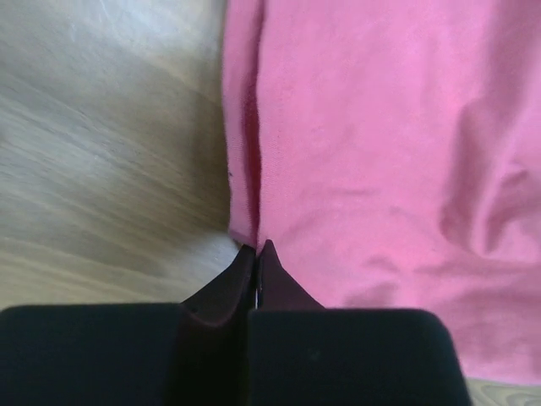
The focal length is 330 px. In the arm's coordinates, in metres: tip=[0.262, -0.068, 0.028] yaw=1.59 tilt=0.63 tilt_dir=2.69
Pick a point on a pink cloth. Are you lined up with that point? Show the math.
Pink cloth: at (384, 117)
Spot straight below the gripper: (252, 232)
Gap right in the image: about 0.069 m
Gap up in the image: about 0.053 m
Image right, in the arm's axes = (cos(yaw), sin(yaw)) = (cos(1.59), sin(1.59)) = (-0.019, 1.000)
Image up, in the arm's axes = (-sin(yaw), cos(yaw)) = (-1.000, -0.019)
Move = gap right * image right + gap up * image up = 0.069 * (-0.019, 1.000) + 0.053 * (-1.000, -0.019) = (-0.054, 0.068) m
Goal = tip + move = (0.262, -0.068) + (-0.054, 0.068) = (0.208, 0.000) m
Distance to move = sqrt((-0.054)^2 + 0.068^2) = 0.087 m
Lined up (within 0.02 m)? 0.087 >= 0.02, so no
